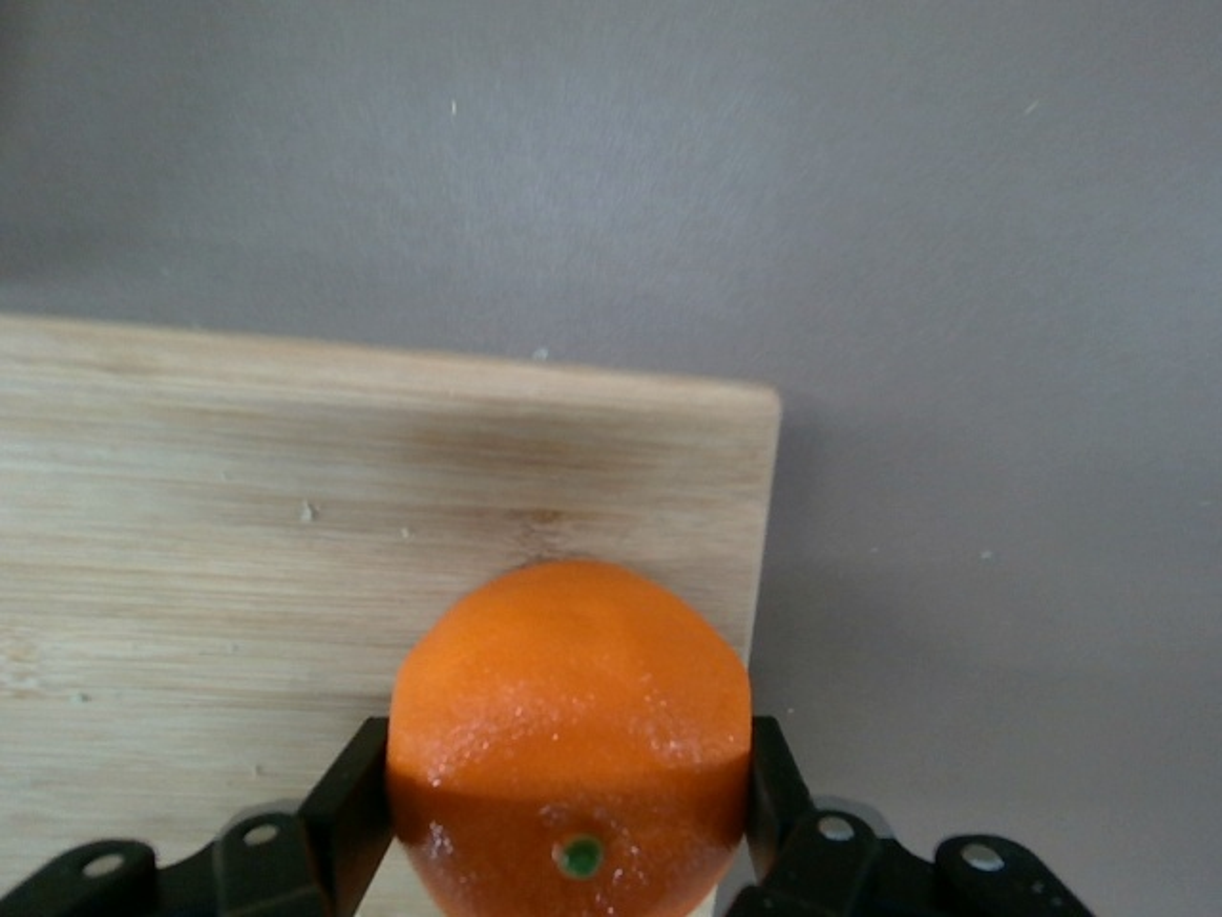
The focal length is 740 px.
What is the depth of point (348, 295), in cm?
17.9
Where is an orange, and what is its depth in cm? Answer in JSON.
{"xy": [569, 749], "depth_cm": 12.4}
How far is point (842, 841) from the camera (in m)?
0.107
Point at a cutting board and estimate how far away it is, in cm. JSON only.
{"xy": [243, 516], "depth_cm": 17.3}
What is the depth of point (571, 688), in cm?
12.8
